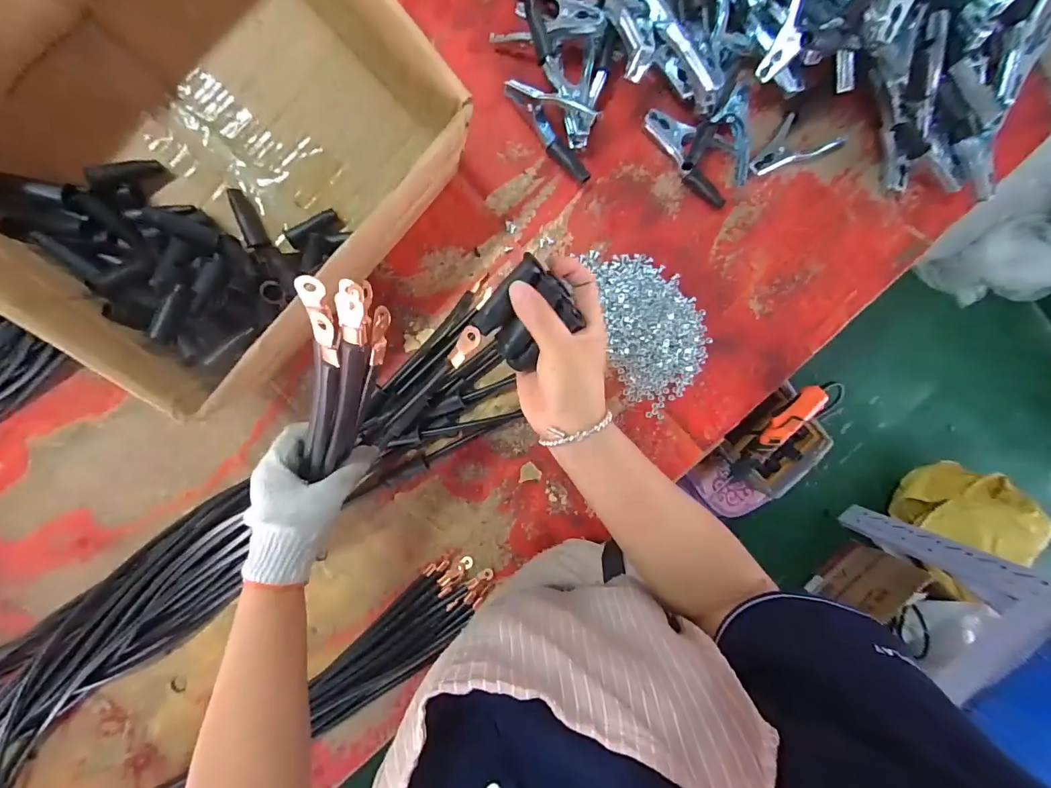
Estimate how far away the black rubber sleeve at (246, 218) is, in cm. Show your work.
Edges: (235, 188), (261, 248)
Physical span ≈ 7.3 cm
Apparent span = √((261 - 235)² + (248 - 188)²) = 65 px
Focal length ≈ 440 px
Distance = focal length · physical span / apparent span = 440 · 7.3 / 65 = 49.4 cm
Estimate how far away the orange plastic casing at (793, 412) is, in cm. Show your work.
Edges: (763, 445), (822, 388)
Physical span ≈ 15.7 cm
Apparent span = √((822 - 763)² + (445 - 388)²) = 82 px
Distance = focal length · physical span / apparent span = 440 · 15.7 / 82 = 84.2 cm
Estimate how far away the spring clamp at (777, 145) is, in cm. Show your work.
Edges: (749, 170), (845, 140)
Physical span ≈ 13.0 cm
Apparent span = √((845 - 749)² + (170 - 140)²) = 101 px
Distance = focal length · physical span / apparent span = 440 · 13.0 / 101 = 56.6 cm
